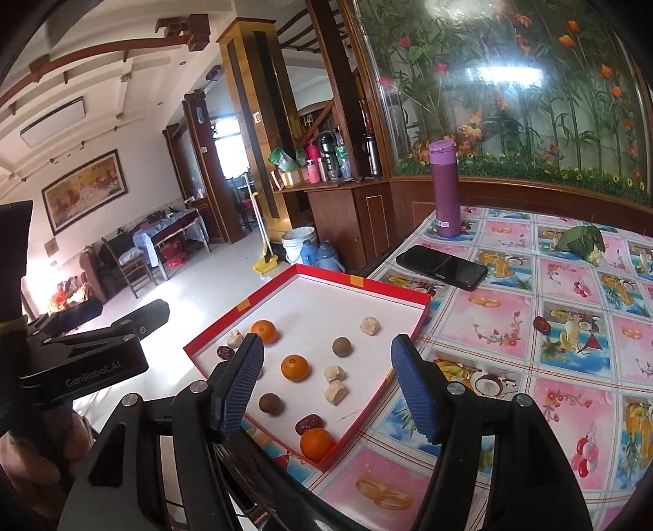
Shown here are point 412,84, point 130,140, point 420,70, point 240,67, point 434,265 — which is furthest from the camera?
point 130,140

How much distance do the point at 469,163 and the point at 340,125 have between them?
904mm

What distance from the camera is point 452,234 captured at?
52.9 centimetres

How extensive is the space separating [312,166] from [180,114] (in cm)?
357.7

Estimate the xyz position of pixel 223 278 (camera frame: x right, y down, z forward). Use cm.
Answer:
(-110.8, 6.0, 258.5)

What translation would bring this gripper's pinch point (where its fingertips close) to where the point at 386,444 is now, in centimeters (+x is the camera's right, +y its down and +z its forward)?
(5.7, 12.5, 6.2)

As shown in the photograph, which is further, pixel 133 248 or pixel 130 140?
pixel 130 140

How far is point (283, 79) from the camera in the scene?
1.80 m

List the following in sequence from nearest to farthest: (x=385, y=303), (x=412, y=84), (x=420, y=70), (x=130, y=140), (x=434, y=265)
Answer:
1. (x=385, y=303)
2. (x=434, y=265)
3. (x=420, y=70)
4. (x=412, y=84)
5. (x=130, y=140)

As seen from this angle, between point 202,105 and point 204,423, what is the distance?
13.568ft

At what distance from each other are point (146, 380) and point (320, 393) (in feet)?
5.98

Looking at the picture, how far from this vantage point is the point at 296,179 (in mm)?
1939

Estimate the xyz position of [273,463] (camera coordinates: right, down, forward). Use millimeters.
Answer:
(-50, 186, 189)

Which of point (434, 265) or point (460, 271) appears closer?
point (460, 271)

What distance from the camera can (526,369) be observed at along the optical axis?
0.20 meters

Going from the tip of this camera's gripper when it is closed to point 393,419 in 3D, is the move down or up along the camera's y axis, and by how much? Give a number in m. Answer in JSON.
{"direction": "down", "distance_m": 0.110}

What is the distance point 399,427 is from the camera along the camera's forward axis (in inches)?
8.01

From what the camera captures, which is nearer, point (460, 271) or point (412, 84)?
point (460, 271)

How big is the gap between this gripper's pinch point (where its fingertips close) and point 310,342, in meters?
0.21

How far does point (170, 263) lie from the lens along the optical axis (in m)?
3.39

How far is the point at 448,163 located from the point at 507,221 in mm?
231

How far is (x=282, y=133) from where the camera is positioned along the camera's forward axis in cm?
196.4

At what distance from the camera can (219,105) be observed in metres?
3.48

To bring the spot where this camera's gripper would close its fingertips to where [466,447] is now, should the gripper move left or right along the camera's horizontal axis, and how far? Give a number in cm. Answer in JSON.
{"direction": "right", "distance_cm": 3.7}

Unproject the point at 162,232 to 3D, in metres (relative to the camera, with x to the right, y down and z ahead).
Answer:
(-2.247, -0.556, 2.921)

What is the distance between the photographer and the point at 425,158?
1.31m

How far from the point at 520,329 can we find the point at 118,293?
4.56 meters
